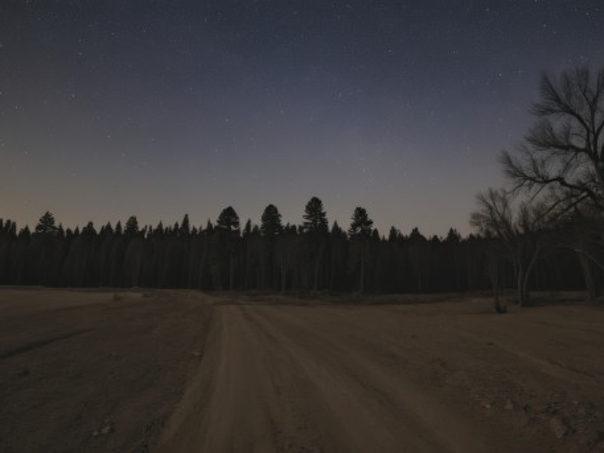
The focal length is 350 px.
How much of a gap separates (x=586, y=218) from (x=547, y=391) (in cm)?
2757

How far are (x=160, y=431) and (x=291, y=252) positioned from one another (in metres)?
58.9

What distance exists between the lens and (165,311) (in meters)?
25.0

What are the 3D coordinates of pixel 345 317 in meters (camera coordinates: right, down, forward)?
(2.83, 5.74, 21.64)

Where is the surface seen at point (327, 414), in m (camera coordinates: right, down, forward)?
(0.45, 3.14, 5.80)

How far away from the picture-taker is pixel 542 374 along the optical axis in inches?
293

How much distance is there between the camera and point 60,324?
1625cm

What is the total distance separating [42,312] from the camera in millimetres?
20727

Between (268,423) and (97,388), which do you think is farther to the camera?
(97,388)

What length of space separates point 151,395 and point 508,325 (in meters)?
15.8

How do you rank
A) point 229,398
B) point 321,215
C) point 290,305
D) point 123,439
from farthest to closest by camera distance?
point 321,215
point 290,305
point 229,398
point 123,439

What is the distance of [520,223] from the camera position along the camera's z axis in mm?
31084

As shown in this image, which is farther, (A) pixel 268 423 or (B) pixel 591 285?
(B) pixel 591 285

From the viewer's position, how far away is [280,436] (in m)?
5.01

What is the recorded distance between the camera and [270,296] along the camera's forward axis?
48.6 meters

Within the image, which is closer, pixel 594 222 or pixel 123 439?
pixel 123 439

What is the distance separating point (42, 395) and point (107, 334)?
7.46m

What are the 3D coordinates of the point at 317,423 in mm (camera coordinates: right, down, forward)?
(273, 3077, 5428)

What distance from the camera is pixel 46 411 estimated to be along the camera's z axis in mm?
6332

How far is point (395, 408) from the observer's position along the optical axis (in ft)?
19.3

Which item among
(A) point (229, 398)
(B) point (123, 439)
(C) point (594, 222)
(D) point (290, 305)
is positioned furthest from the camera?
(D) point (290, 305)

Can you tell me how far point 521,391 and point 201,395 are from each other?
6.28 meters

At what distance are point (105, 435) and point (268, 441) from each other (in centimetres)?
248
